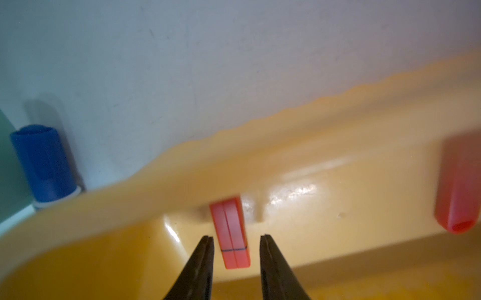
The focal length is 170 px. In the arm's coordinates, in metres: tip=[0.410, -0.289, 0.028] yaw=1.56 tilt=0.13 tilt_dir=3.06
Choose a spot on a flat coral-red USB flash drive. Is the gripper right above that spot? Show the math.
Flat coral-red USB flash drive: at (232, 234)
Spot straight below the gripper: (238, 236)
Gap right in the picture ≈ -0.004 m
Gap up in the picture ≈ 0.001 m
Picture right, in the arm's axes = (cos(yaw), sin(yaw)) = (cos(1.56), sin(1.56)) = (0.011, 1.000)
Picture up, in the arm's axes = (-sin(yaw), cos(yaw)) = (-1.000, 0.011)
Move = gap right * picture right + gap up * picture up = -0.004 * (0.011, 1.000) + 0.001 * (-1.000, 0.011) = (-0.001, -0.004) m
Target = tip + move = (0.410, -0.289) + (-0.001, -0.004) = (0.409, -0.293) m
Length of the move = sqrt((-0.001)^2 + (-0.004)^2) = 0.004 m
Lined up (within 0.02 m)? 0.004 < 0.02, so yes
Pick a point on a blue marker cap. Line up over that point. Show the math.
Blue marker cap: at (44, 163)
Spot straight below the gripper: (238, 236)
Gap right in the picture ≈ -0.093 m
Gap up in the picture ≈ 0.045 m
Picture right, in the arm's axes = (cos(yaw), sin(yaw)) = (cos(1.56), sin(1.56)) = (0.011, 1.000)
Picture up, in the arm's axes = (-sin(yaw), cos(yaw)) = (-1.000, 0.011)
Move = gap right * picture right + gap up * picture up = -0.093 * (0.011, 1.000) + 0.045 * (-1.000, 0.011) = (-0.046, -0.093) m
Target = tip + move = (0.410, -0.289) + (-0.046, -0.093) = (0.364, -0.382) m
Length of the move = sqrt((-0.046)^2 + (-0.093)^2) = 0.104 m
Lined up to begin with (within 0.02 m)? 0.104 >= 0.02, so no
